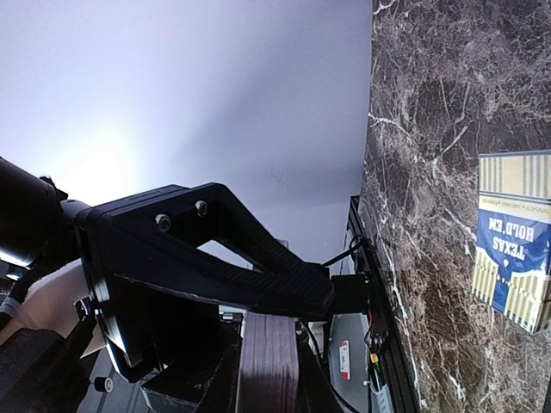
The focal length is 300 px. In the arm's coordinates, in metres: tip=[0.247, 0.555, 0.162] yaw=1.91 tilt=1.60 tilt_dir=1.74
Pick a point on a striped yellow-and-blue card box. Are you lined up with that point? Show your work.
Striped yellow-and-blue card box: at (511, 277)
Spot straight below the gripper: (268, 356)
Error right in the image: about 0.032 m
Error up in the image: about -0.006 m (measured parallel to the ground, though from here the point appears above the landing spot)
Image right, in the arm's axes = (cos(yaw), sin(yaw)) = (cos(1.91), sin(1.91)) = (-0.333, 0.943)
Image up, in the arm's axes = (-sin(yaw), cos(yaw)) = (-0.943, -0.333)
Move = error right * image right + error up * image up = 0.032 * (-0.333, 0.943) + (-0.006) * (-0.943, -0.333) = (-0.005, 0.032) m
Goal = tip + move = (0.247, 0.555) + (-0.005, 0.032) = (0.242, 0.587) m
Length of the move = sqrt((-0.005)^2 + 0.032^2) = 0.032 m
Lined up (within 0.02 m)? 0.032 >= 0.02, so no
